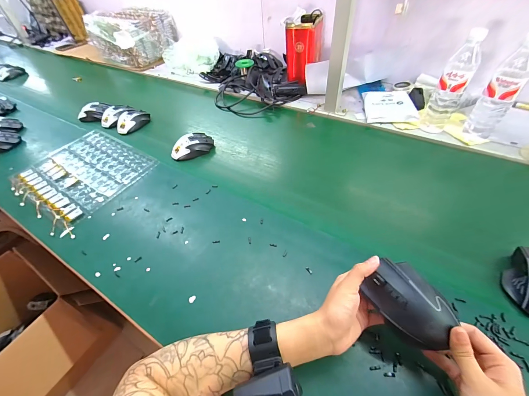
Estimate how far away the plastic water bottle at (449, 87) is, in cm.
59.1
